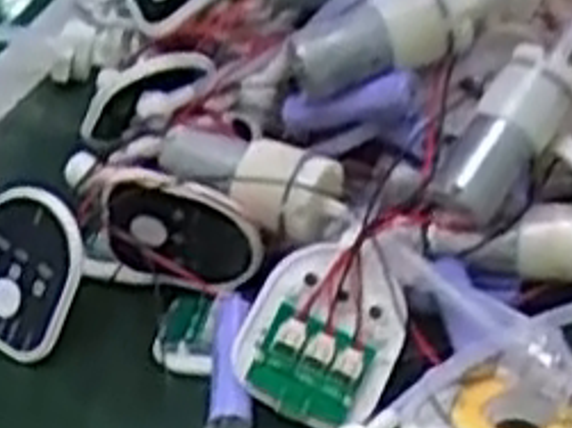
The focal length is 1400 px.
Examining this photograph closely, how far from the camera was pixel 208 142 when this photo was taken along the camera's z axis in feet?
1.596

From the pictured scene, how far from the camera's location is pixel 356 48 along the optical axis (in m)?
0.489

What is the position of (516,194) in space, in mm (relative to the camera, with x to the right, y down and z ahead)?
(78, -6, 480)

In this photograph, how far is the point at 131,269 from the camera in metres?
0.519

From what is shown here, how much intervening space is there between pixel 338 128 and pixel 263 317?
0.315 ft

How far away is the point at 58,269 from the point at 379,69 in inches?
5.19

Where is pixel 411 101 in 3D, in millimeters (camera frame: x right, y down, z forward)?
(44, -40, 501)

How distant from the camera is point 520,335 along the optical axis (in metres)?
0.448

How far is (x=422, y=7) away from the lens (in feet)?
1.633

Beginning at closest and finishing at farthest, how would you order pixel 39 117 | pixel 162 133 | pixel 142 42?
pixel 162 133 < pixel 142 42 < pixel 39 117

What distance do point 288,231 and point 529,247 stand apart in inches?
3.31

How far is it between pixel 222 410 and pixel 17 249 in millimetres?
99

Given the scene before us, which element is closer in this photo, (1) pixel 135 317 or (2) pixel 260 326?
(2) pixel 260 326

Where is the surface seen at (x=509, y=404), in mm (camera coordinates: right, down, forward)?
(70, 60, 447)

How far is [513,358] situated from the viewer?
44.6 cm

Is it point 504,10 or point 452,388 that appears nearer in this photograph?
point 452,388

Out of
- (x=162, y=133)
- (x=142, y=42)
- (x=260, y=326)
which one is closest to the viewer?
(x=260, y=326)

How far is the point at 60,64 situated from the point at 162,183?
0.223m

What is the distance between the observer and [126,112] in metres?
0.539

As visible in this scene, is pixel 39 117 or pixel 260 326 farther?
pixel 39 117

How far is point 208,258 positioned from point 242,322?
36 mm

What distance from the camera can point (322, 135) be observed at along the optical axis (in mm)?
528

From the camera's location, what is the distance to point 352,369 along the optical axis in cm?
45.2
